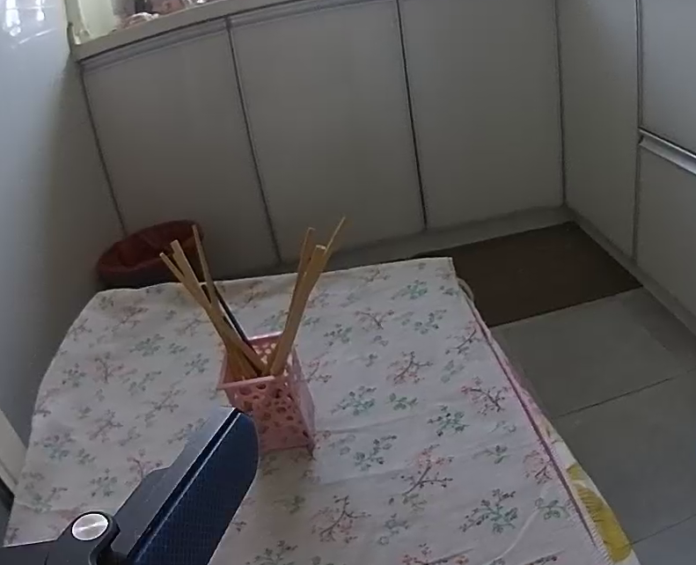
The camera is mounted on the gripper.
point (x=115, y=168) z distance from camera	126.8 centimetres
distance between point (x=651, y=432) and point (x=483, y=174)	80.1 centimetres
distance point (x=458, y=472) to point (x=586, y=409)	52.1 centimetres
